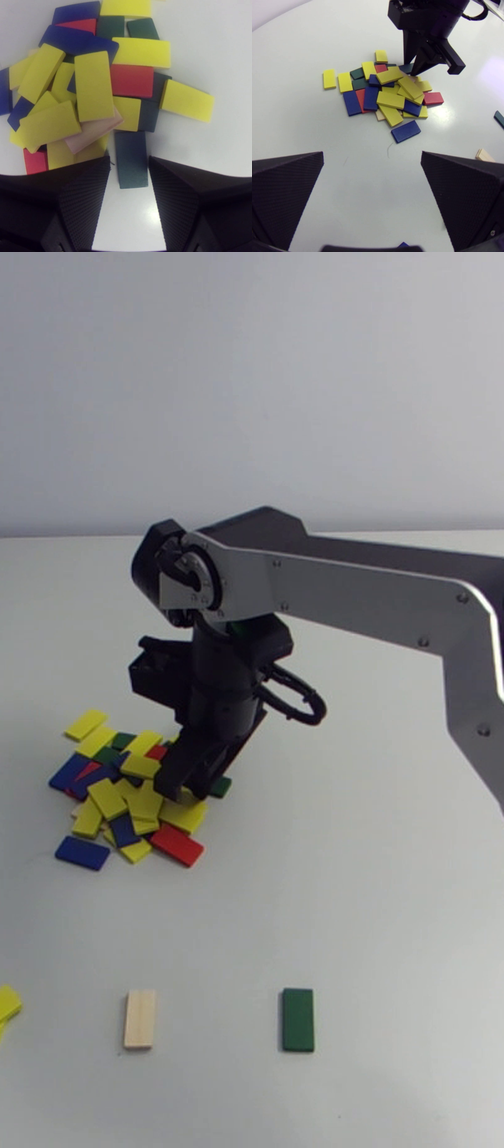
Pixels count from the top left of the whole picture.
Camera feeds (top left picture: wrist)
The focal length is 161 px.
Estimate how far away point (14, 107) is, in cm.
10.1
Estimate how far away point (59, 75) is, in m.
0.102
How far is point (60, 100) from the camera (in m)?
0.101
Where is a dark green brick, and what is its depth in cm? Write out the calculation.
Pixel: (130, 150)
Edge pixels: (115, 160), (147, 157)
Size in the image = √((147 - 115)² + (160 - 157)²) = 32 px
True size ≈ 2.3 cm
Distance = focal length × true size / size in the image = 161 × 2.3 / 32 = 11.6 cm
